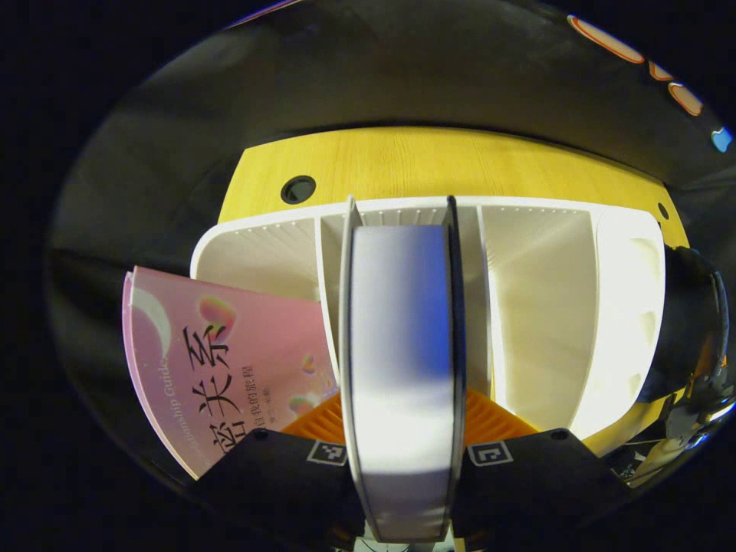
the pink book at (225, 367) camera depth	11 cm
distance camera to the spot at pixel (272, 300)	15 cm
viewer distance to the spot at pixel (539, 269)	19 cm
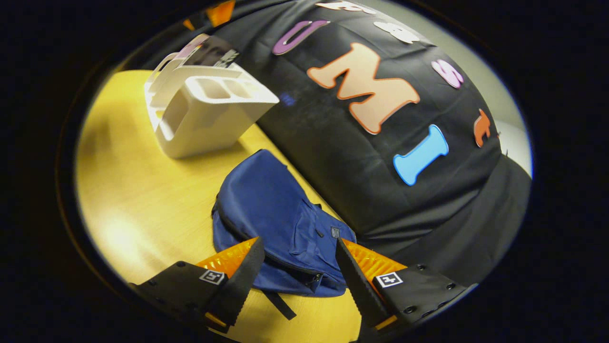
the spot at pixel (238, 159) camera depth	34 cm
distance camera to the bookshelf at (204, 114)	16 cm
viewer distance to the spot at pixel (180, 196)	18 cm
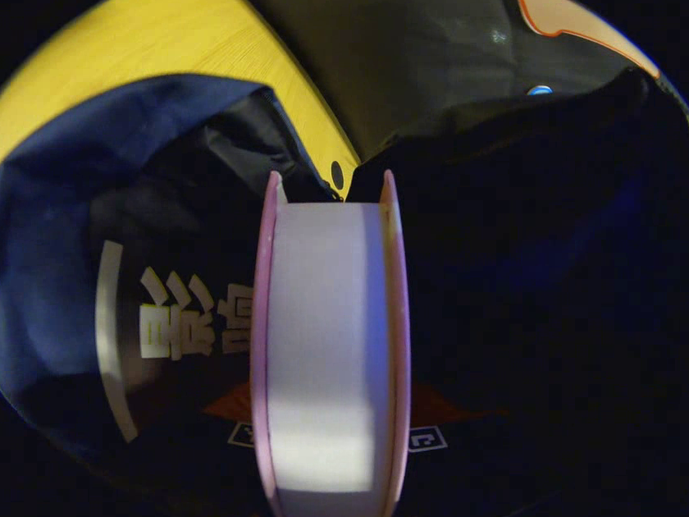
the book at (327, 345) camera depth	7 cm
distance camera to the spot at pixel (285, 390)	6 cm
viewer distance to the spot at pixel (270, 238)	8 cm
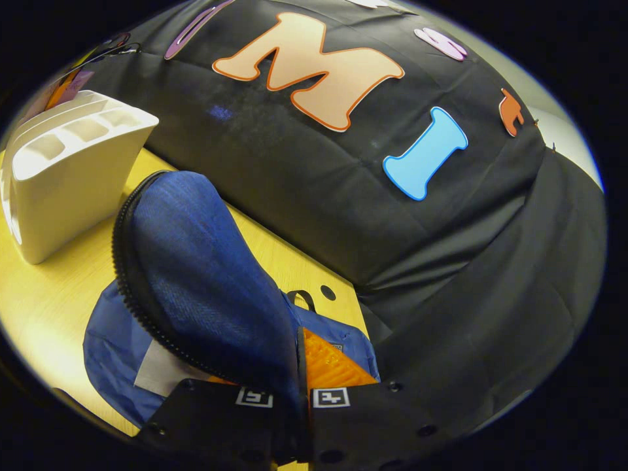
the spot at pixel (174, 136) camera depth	37 cm
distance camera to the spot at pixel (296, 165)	44 cm
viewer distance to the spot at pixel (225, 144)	40 cm
